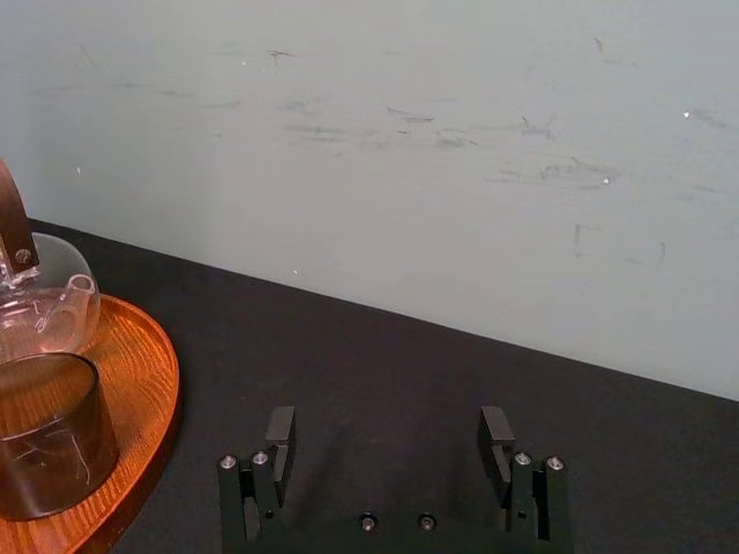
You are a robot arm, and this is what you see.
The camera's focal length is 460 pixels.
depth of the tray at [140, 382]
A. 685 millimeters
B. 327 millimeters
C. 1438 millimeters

B. 327 millimeters

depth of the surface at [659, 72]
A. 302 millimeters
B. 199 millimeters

A. 302 millimeters

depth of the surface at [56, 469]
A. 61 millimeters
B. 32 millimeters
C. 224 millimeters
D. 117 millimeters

C. 224 millimeters

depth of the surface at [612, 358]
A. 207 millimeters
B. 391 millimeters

B. 391 millimeters

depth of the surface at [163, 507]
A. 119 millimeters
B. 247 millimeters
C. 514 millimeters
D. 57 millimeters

B. 247 millimeters

